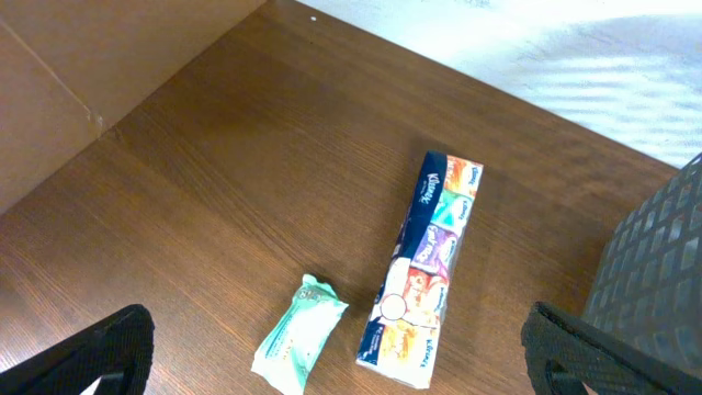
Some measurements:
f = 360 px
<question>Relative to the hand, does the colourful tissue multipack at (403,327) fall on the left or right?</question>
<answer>right</answer>
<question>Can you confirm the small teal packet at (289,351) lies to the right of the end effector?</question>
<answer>no</answer>
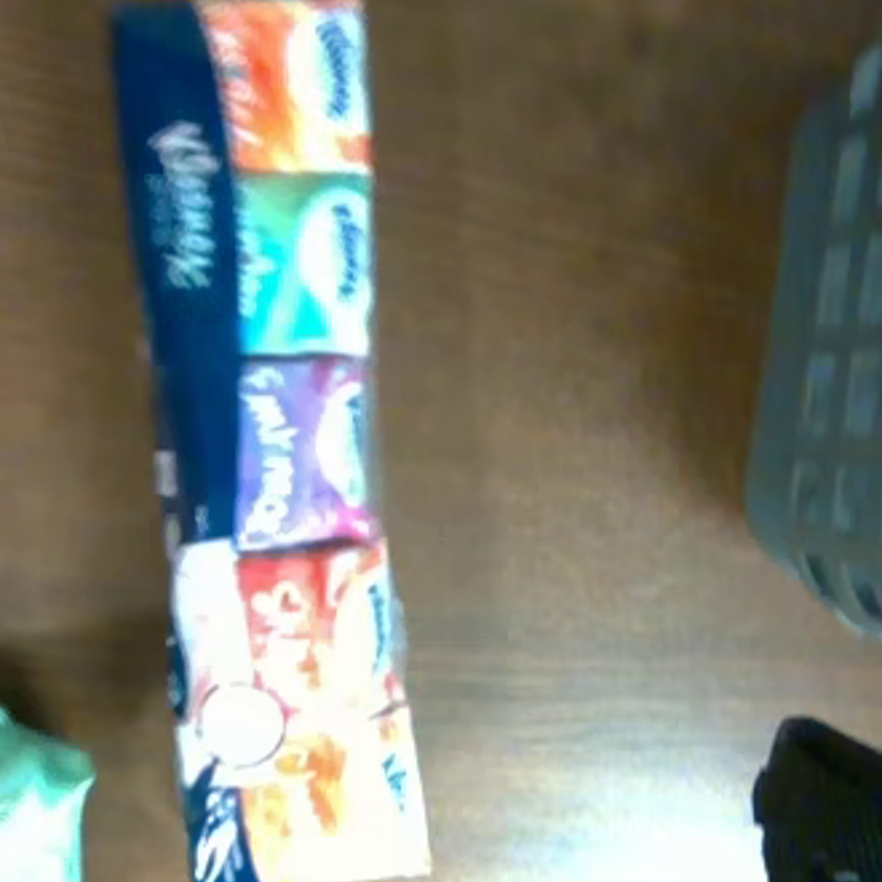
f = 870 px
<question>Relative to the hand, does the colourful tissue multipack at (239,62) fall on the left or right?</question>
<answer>left</answer>
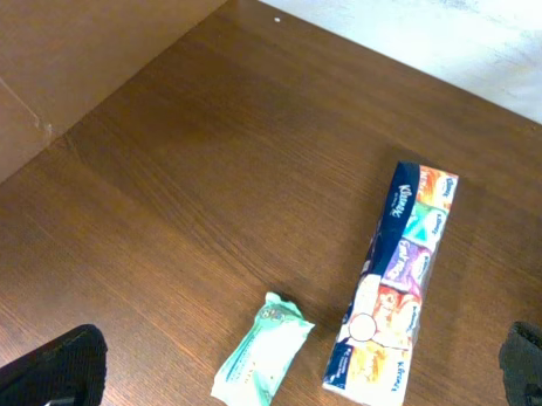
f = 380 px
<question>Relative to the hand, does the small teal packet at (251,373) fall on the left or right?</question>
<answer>left</answer>
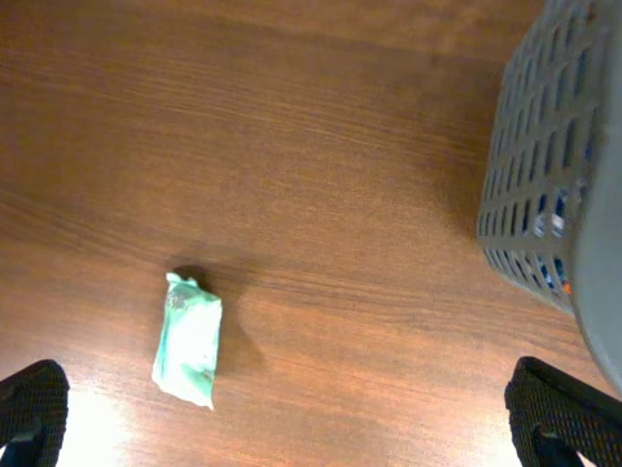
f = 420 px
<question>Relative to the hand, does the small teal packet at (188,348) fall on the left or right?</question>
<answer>left</answer>
